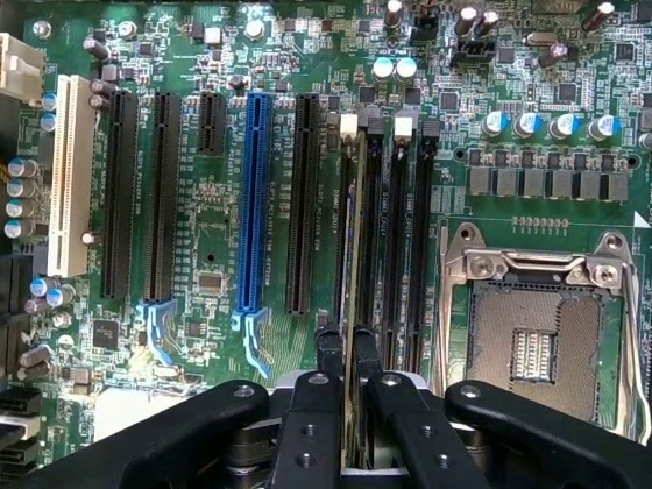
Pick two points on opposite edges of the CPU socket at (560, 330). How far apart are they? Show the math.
Actual size ≈ 7.5 cm
Edges: (437, 324), (637, 335)
Size in pixels = √((637 − 437)² + (335 − 324)²) = 200 px
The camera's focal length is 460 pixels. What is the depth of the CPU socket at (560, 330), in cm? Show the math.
Distance = focal length × actual size / size in pixels = 460 × 7.5 / 200 = 17.2 cm
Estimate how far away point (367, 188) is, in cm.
18.8
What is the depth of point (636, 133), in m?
0.179
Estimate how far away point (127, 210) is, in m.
0.201
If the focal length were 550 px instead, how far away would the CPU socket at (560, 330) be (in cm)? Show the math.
Distance = focal length × actual size / size in pixels = 550 × 7.5 / 200 = 20.6 cm
